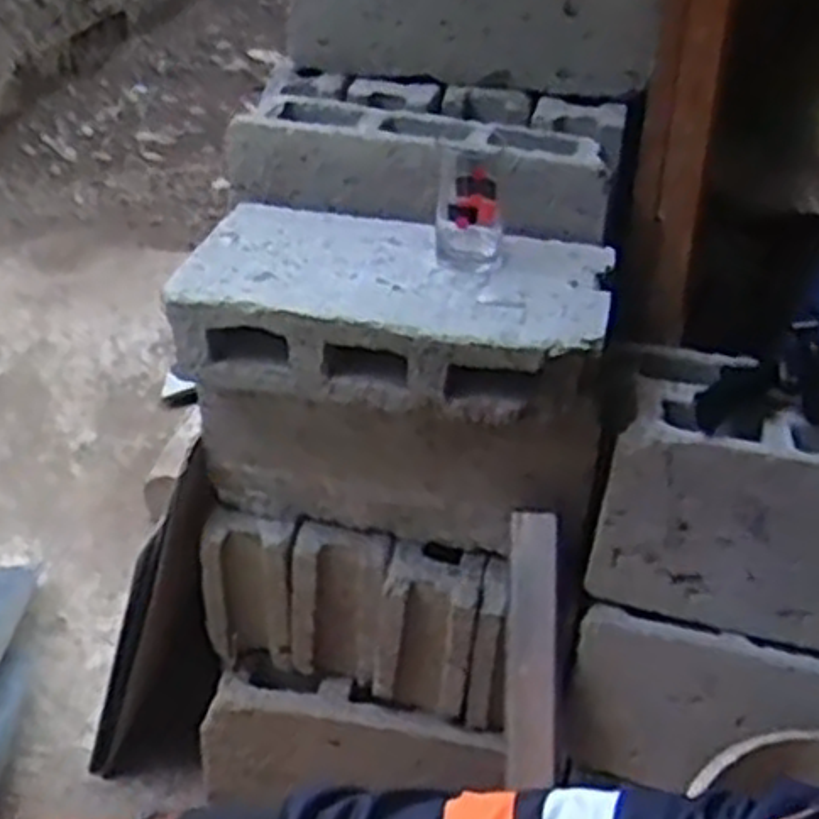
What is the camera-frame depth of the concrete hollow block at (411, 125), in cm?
114.4
